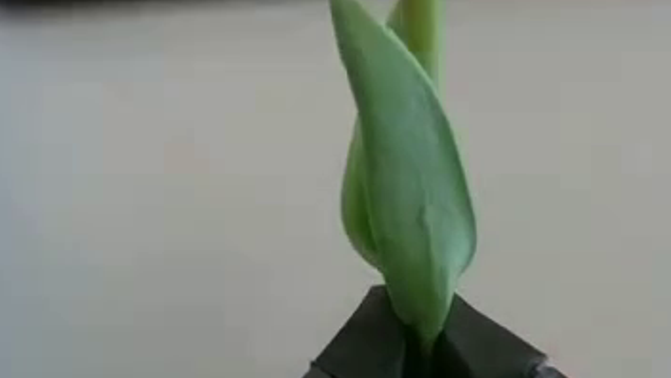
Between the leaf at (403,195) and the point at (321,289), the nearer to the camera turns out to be the leaf at (403,195).
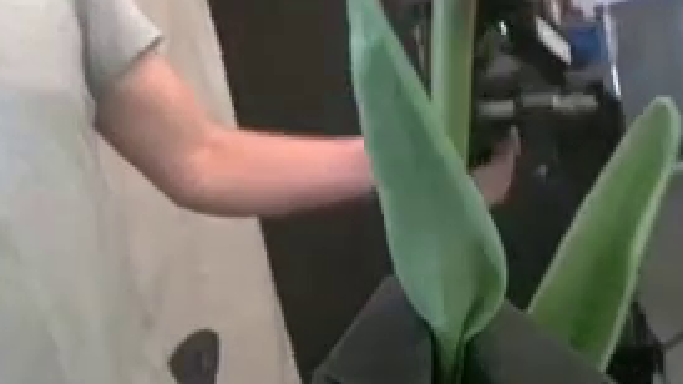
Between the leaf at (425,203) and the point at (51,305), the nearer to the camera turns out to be the leaf at (425,203).
